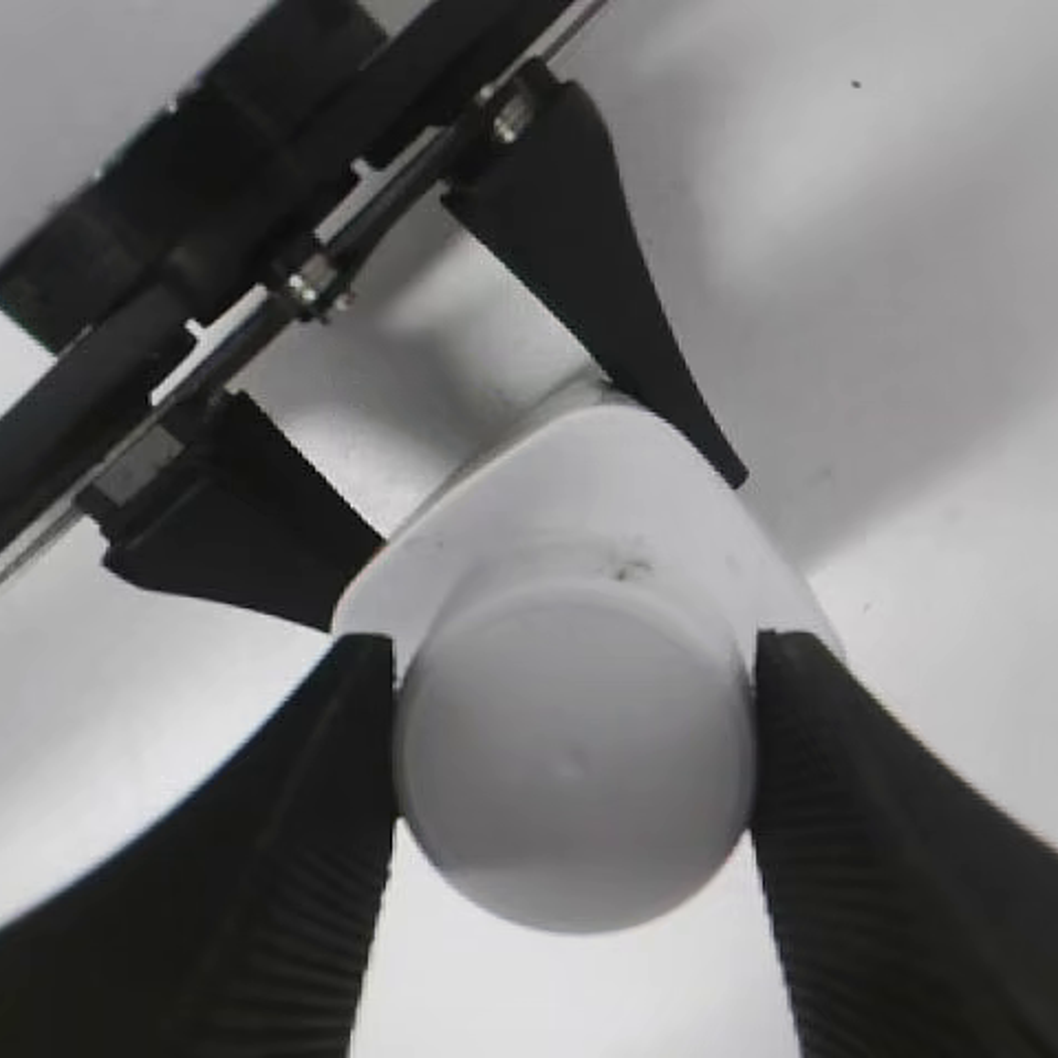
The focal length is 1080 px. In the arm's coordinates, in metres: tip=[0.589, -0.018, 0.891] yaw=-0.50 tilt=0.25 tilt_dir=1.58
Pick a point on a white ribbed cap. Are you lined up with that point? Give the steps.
White ribbed cap: at (569, 757)
Spot straight below the gripper: (578, 716)
Gap right in the image ≈ 0.000 m
Gap up in the image ≈ 0.001 m
Image right, in the arm's axes = (cos(yaw), sin(yaw)) = (cos(-0.50), sin(-0.50)) = (0.878, -0.479)
Image up, in the arm's axes = (-sin(yaw), cos(yaw)) = (0.479, 0.878)
Move = gap right × image right + gap up × image up = 0.000 × (0.878, -0.479) + 0.001 × (0.479, 0.878) = (0.000, 0.001) m
New position = tip + move = (0.589, -0.018) + (0.000, 0.001) = (0.589, -0.017) m
Length of the move = √(0.000² + 0.001²) = 0.001 m
Lined up (within 0.02 m)? 0.001 < 0.02, so yes
